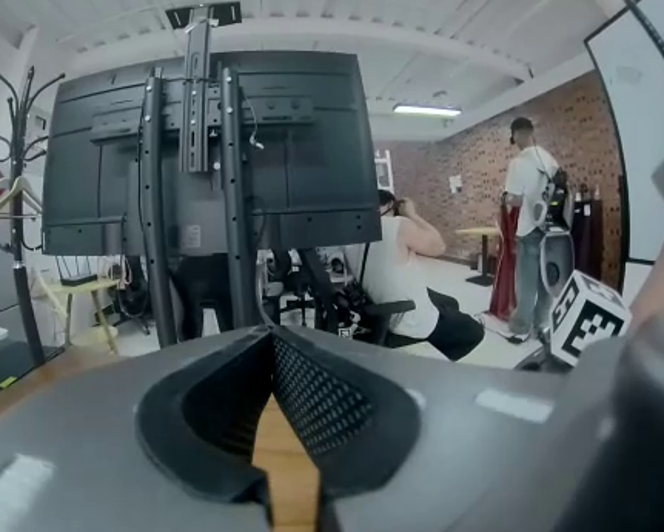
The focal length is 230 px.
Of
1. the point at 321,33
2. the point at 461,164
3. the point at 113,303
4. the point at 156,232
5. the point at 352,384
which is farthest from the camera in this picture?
the point at 461,164

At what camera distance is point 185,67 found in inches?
15.77

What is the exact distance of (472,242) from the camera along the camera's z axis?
14.047ft

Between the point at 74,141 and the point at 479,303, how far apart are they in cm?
371.9

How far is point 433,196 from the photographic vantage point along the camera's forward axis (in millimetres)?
4749

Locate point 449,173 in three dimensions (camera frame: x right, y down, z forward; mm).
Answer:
(2422, -1740, 4373)

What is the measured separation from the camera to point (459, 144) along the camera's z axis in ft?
13.212

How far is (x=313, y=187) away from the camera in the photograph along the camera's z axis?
2.113ft

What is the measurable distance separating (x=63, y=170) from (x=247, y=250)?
70.6cm

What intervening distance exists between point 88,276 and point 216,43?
2.297 metres

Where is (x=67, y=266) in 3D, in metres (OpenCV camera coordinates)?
(-1.901, 0.118, 1.048)

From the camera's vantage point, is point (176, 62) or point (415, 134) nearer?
point (176, 62)

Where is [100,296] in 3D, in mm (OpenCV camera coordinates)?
(-2547, 500, 1875)

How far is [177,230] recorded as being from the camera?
525mm

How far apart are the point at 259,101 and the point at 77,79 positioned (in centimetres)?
77.2

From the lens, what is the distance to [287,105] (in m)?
0.509

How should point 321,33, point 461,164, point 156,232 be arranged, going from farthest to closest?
point 461,164 > point 321,33 > point 156,232

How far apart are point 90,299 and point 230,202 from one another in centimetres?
254.4

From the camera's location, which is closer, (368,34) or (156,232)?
(156,232)

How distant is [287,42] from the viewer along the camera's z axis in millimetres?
1579

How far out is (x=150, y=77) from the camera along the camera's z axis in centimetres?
35.0

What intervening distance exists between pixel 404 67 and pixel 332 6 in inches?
56.97
